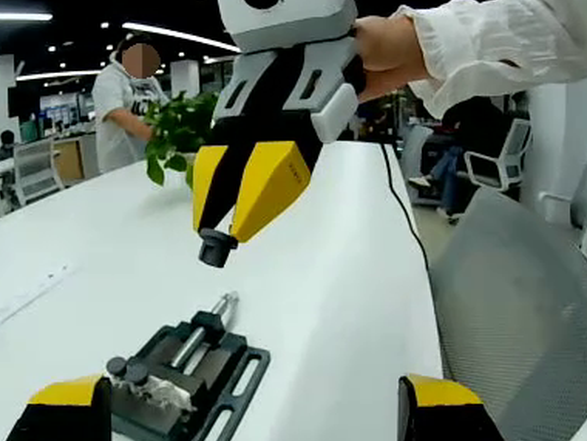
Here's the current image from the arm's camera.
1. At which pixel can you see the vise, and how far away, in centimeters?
192,382, 23.4 cm
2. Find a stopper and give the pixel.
217,251
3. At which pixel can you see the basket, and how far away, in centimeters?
not in frame
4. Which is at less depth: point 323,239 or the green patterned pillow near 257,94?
not in frame
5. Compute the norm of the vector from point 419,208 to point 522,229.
251.1 cm
